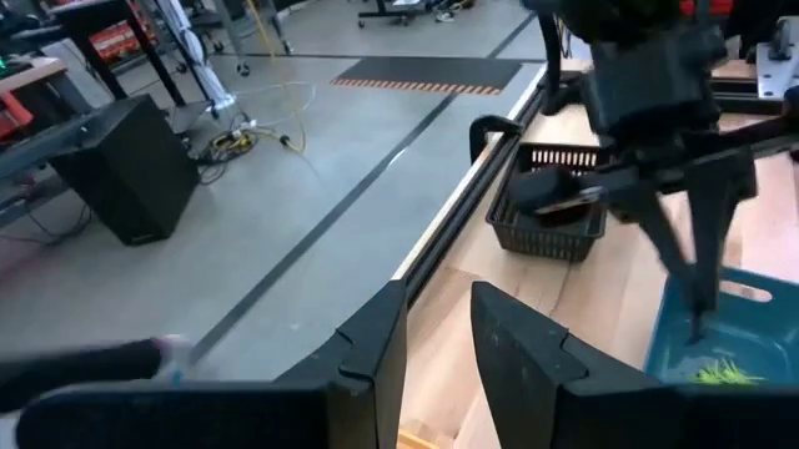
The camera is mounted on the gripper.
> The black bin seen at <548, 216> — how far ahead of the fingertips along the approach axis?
Roughly 0.183 meters.
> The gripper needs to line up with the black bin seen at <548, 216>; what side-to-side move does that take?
Right by 0.095 meters.
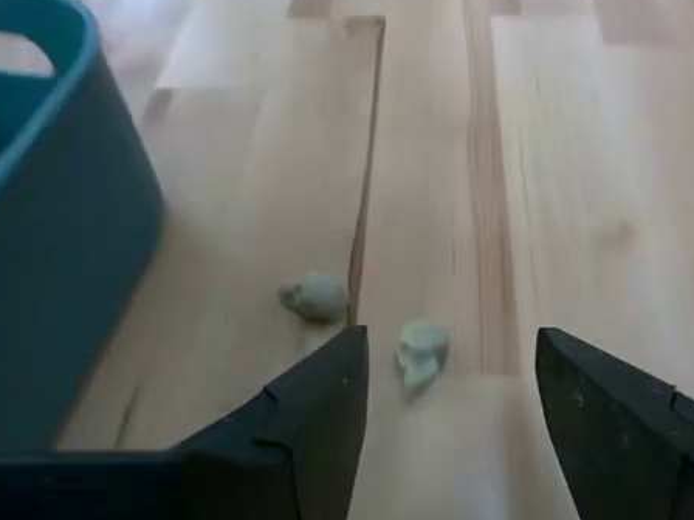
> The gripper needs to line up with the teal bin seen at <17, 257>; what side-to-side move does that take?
Left by 0.088 meters.
